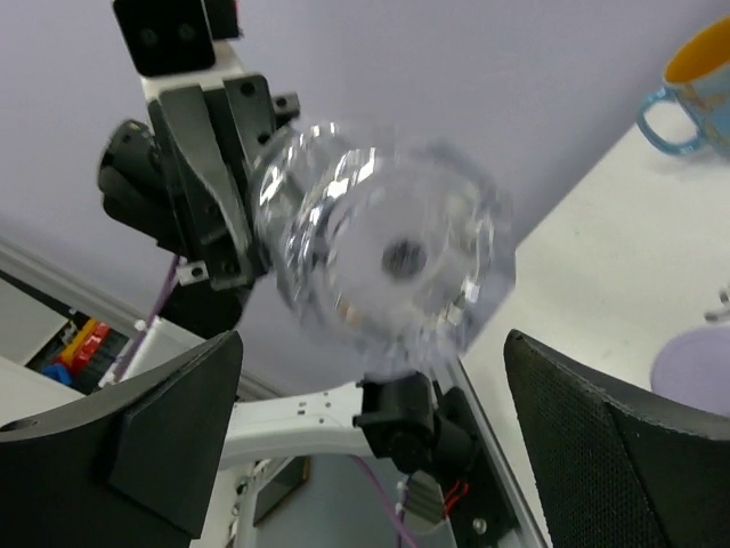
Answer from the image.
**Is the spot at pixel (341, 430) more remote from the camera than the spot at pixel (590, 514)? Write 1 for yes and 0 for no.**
1

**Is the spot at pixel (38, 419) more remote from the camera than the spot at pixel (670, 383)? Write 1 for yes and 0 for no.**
0

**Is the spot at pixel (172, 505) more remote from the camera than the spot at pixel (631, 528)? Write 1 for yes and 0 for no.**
1

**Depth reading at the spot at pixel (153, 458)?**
The camera sees the spot at pixel (153, 458) at a depth of 92 mm.

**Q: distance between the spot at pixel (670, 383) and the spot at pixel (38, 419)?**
The real-world distance between the spot at pixel (670, 383) and the spot at pixel (38, 419) is approximately 259 mm.

